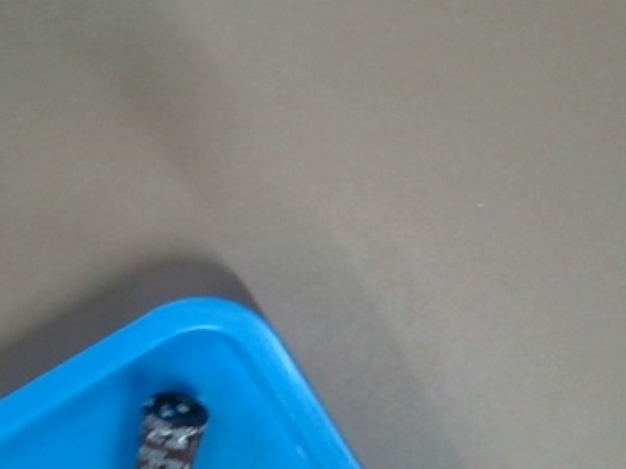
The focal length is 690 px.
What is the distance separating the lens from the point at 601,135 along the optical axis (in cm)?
31.5

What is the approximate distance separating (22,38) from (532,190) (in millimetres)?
223

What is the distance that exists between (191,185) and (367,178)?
7.6 cm

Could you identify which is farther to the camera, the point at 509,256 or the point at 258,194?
the point at 509,256

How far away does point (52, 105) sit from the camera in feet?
0.908

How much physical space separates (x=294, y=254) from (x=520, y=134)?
11.2 cm

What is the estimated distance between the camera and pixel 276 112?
0.291 m

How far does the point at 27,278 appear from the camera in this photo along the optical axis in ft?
0.954

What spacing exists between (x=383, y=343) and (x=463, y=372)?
0.044 meters

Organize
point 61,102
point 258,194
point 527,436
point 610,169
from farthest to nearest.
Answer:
point 527,436 > point 610,169 > point 258,194 > point 61,102

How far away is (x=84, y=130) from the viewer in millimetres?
281

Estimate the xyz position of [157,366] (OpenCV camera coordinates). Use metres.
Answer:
(-0.071, 0.060, 0.307)

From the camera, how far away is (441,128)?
304mm

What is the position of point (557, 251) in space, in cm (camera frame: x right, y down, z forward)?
(11.4, 0.8, 32.5)

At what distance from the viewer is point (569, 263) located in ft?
1.076

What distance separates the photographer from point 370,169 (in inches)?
11.93

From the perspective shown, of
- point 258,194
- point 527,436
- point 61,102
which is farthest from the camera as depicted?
point 527,436

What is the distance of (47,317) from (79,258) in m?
0.031

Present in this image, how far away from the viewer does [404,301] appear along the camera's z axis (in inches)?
12.60

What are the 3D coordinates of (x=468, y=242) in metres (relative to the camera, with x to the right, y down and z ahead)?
(0.071, 0.004, 0.318)

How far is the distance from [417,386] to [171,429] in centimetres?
12.1

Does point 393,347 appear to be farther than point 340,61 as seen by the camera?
Yes

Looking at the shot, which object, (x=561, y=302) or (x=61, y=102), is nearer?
(x=61, y=102)
